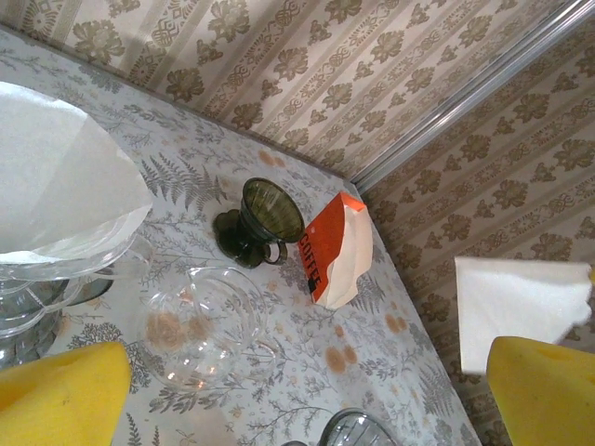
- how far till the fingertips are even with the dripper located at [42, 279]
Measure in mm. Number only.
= 61
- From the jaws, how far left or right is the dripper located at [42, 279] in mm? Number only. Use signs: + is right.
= -116
